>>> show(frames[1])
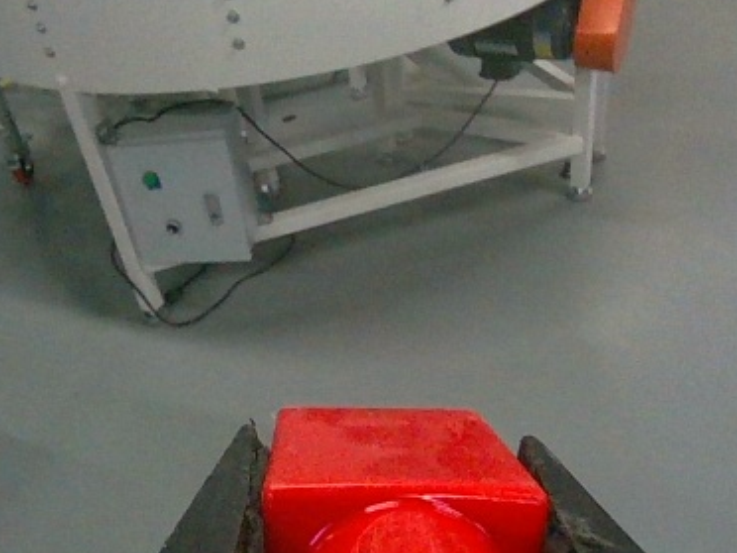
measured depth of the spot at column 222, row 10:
1.32 metres
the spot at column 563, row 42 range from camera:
1.68 metres
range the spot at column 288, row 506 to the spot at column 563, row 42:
1.72 metres
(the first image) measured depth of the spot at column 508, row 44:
1.74 metres
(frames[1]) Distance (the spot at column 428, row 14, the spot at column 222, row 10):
0.36 metres
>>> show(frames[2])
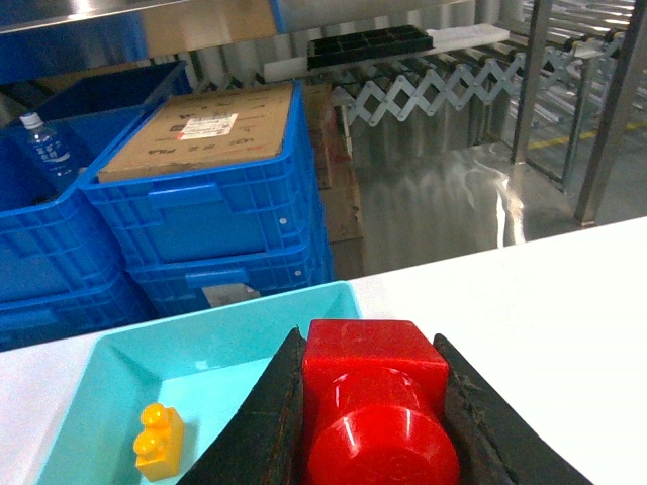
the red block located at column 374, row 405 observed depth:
0.07 metres
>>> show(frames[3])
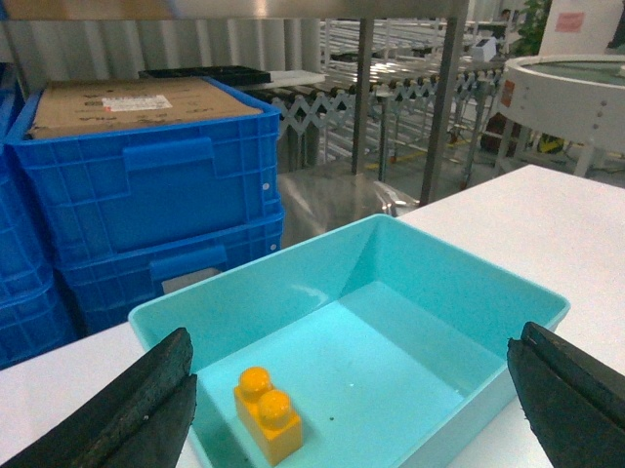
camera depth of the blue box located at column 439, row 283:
0.46 metres
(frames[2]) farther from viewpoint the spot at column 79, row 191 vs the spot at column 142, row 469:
the spot at column 79, row 191
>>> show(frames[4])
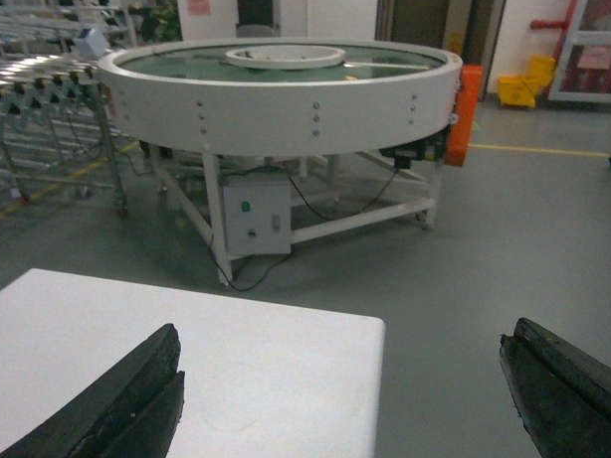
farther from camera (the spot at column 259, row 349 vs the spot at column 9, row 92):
the spot at column 9, row 92
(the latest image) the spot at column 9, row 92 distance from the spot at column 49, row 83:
0.20 metres
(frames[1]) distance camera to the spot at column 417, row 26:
1.42 metres
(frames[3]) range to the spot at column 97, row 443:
0.06 metres
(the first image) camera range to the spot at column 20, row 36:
1.44 metres
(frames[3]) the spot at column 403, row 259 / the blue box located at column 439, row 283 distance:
0.06 metres
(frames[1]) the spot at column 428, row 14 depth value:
1.41 metres
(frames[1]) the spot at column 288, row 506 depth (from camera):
0.09 metres
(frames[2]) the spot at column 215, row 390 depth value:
0.52 metres
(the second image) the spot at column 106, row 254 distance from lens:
0.65 metres
